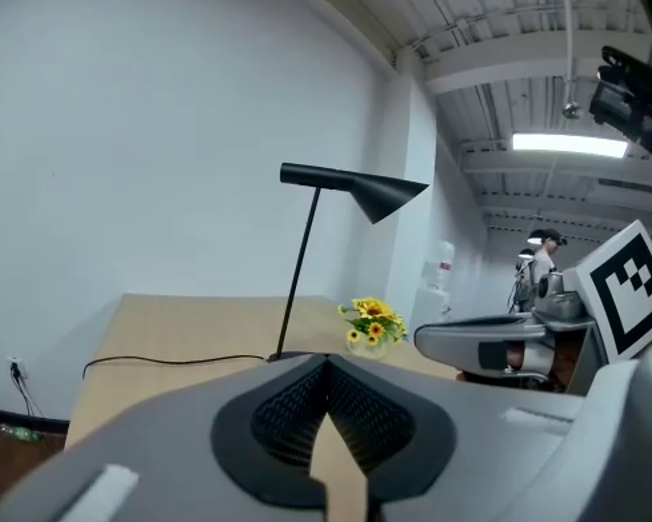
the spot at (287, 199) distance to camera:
920 mm
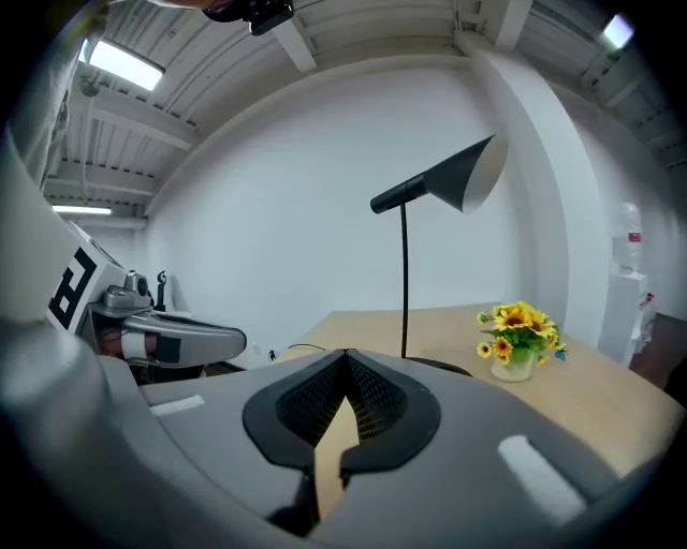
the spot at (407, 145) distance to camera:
764 mm
